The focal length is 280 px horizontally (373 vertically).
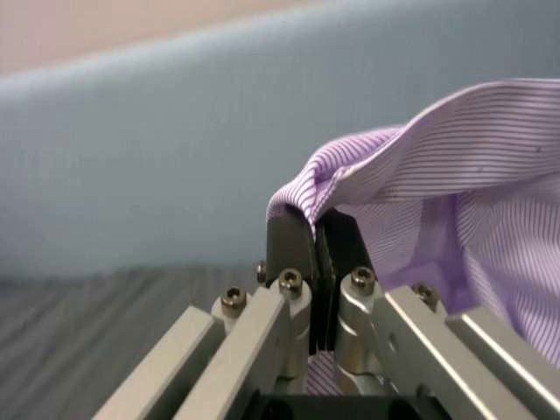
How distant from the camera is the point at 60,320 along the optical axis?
53.8 centimetres

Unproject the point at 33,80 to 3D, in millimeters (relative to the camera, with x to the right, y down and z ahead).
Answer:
(-519, -207, 606)

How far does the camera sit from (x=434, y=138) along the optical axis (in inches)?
5.25

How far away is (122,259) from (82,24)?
42.8 cm

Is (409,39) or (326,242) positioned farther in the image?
(409,39)

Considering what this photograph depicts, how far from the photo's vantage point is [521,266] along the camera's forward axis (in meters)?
0.154

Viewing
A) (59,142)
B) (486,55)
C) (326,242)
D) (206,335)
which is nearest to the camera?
(206,335)

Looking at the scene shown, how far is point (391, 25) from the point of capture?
0.484m

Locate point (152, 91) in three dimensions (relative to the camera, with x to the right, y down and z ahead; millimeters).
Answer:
(-248, -177, 566)

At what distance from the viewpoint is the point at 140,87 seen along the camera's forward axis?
567 millimetres

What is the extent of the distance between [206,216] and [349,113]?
34.3cm

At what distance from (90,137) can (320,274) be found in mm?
670

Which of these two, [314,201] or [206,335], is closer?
[206,335]

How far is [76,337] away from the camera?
1.617 ft

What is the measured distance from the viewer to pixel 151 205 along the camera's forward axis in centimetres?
64.7

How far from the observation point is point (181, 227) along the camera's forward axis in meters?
0.656

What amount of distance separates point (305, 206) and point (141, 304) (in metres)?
0.523

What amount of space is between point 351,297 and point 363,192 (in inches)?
2.21

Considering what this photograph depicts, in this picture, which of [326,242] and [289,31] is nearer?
[326,242]

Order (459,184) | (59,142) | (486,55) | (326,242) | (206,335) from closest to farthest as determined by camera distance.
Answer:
(206,335)
(326,242)
(459,184)
(486,55)
(59,142)

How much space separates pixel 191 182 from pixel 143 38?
0.967 feet

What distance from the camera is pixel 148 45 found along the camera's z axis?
563 mm

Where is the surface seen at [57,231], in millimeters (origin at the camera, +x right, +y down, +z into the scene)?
(-543, 39, 701)
